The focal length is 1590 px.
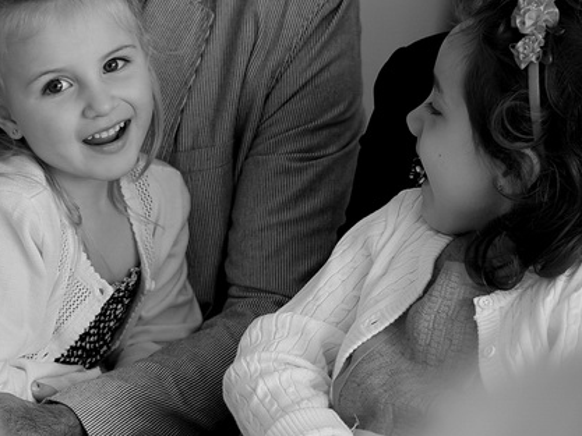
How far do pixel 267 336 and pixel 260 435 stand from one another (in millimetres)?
149

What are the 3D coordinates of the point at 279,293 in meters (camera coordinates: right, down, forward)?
(-0.02, 0.11, 2.36)

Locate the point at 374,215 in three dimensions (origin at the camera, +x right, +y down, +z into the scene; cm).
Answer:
(11, 0, 213)

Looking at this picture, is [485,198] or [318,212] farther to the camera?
[318,212]

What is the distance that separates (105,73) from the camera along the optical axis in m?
2.19

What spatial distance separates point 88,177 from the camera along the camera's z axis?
2.27m

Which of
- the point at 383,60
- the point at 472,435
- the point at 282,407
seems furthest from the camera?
the point at 383,60

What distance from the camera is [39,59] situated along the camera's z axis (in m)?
2.15

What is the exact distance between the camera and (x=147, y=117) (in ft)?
7.31

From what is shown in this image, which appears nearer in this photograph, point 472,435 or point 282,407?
point 472,435

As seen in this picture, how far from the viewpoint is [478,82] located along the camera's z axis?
1.93m

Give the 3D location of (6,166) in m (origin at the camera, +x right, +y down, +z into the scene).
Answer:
(-0.41, -0.07, 2.24)

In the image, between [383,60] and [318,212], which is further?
[383,60]

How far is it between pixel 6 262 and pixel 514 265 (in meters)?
0.69

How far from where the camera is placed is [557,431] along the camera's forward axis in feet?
1.82

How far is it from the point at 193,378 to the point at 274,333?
24cm

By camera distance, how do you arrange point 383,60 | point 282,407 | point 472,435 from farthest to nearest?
point 383,60
point 282,407
point 472,435

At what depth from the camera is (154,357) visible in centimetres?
226

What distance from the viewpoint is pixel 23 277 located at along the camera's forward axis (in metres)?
2.15

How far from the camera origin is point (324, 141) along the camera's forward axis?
7.99 feet

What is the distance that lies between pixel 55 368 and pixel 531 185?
0.75 m

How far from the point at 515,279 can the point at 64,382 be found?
0.68 metres

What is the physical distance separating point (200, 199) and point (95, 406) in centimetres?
43
